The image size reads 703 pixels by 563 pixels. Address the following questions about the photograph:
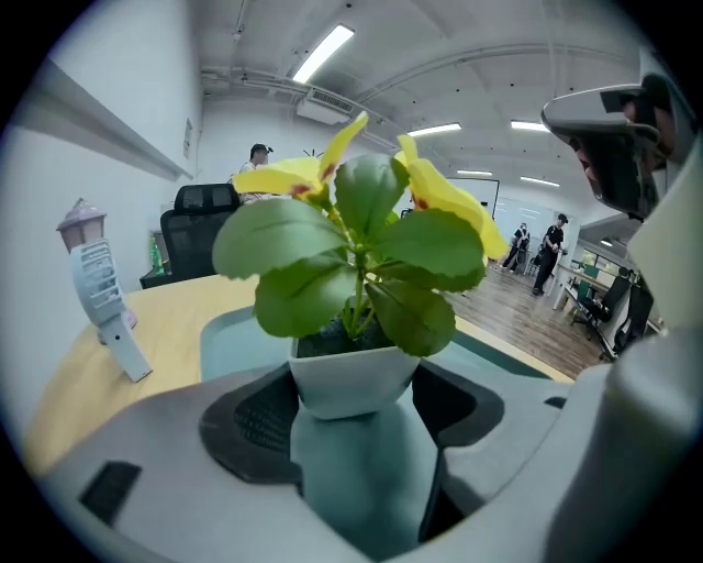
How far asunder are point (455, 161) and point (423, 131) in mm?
3706

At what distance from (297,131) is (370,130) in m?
1.775

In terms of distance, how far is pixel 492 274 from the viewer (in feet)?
10.968

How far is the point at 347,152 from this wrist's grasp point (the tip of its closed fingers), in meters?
4.695

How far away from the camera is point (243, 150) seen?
2.347 meters

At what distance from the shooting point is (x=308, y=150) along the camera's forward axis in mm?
3035

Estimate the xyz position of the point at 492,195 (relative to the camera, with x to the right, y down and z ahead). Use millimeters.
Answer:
(2157, -1300, 1952)

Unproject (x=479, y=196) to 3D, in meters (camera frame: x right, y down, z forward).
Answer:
(2.035, -1.336, 2.126)

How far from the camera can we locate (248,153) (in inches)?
95.75

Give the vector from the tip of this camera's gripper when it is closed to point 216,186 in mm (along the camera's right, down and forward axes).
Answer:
(-773, -580, 602)

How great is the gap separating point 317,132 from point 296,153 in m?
0.735

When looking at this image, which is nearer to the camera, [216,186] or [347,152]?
[216,186]

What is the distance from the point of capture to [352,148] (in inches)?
140.29

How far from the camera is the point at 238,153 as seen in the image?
2.330 metres

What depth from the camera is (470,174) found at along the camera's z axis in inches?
190.82

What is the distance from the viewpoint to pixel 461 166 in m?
5.255

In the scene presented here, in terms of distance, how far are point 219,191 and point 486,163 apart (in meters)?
7.892

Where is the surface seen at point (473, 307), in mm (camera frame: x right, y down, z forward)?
(1592, 367, 1889)

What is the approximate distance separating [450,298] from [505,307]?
918 millimetres

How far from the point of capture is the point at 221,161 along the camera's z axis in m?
2.209

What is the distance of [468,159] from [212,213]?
26.006 ft
